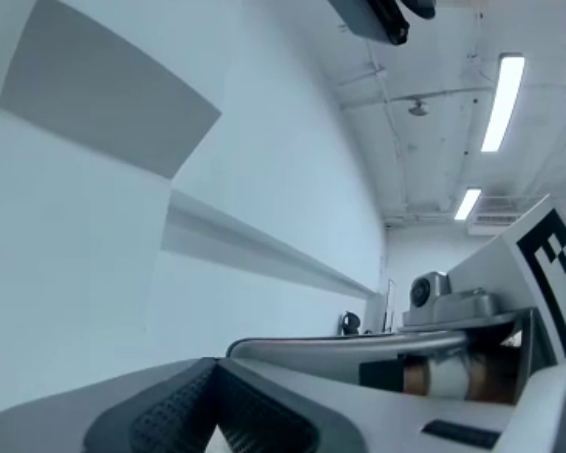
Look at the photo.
Between the white wall at (59, 299) and point (119, 364), which is nearer the lens?
That's the white wall at (59, 299).

Depth of point (249, 302) from the viewer?
I'd say 105.2 cm.

Where along the depth axis is point (311, 124), counting from the camera?
Its depth is about 146.7 cm.

Compute the depth of point (419, 268) in camera coordinates.
Approximately 461.2 cm.

